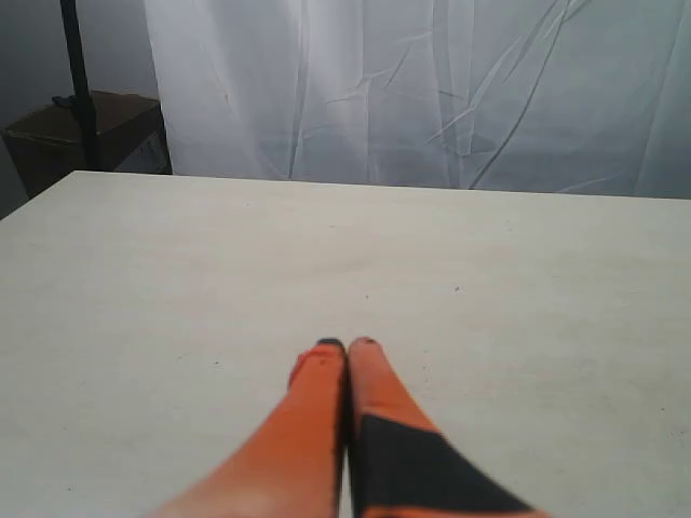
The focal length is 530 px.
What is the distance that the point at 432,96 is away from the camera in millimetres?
783

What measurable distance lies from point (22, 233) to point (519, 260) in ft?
1.715

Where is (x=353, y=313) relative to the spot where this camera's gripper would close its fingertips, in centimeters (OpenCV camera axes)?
(0.7, 3.6, 33.7)

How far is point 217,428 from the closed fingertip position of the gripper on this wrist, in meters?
0.262

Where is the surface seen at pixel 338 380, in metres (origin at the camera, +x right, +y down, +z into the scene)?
(-0.001, 0.026, 0.095)

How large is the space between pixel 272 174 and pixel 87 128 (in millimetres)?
288

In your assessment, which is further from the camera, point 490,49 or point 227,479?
point 490,49

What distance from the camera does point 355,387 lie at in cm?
9.5

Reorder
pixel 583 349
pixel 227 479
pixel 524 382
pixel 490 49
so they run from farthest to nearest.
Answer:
pixel 490 49
pixel 583 349
pixel 524 382
pixel 227 479

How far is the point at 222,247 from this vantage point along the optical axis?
55.0cm

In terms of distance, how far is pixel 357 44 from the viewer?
0.756 m

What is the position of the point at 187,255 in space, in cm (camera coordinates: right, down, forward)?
(-15.7, 2.0, 53.6)

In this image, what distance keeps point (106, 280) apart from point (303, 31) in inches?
17.56

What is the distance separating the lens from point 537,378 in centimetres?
39.6

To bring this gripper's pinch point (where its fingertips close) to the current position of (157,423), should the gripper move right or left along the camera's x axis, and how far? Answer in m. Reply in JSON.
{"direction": "left", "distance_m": 0.124}

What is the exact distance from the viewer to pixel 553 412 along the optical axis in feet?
1.205

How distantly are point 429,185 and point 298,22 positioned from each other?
313 millimetres

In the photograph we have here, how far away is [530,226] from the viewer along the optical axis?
604 mm

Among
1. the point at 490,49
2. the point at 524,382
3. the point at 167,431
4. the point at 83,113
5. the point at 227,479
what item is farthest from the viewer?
the point at 83,113

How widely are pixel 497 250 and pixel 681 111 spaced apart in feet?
1.354

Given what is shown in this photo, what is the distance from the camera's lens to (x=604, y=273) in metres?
0.519

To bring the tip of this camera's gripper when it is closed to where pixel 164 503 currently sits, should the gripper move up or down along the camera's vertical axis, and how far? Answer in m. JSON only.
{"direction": "down", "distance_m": 0.120}

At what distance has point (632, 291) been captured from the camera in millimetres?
494

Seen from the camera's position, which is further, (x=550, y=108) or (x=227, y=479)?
(x=550, y=108)

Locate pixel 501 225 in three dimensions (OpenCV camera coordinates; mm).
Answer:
(180, -12, 606)

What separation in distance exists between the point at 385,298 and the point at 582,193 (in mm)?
495
